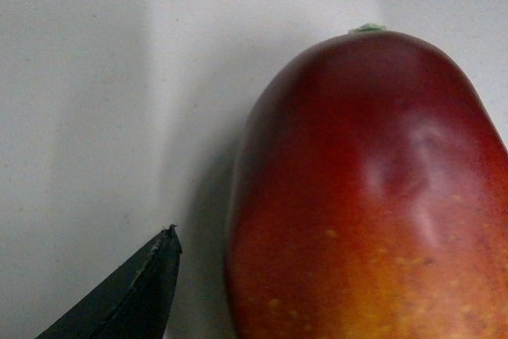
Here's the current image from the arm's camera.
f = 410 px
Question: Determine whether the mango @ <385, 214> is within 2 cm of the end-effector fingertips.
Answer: No

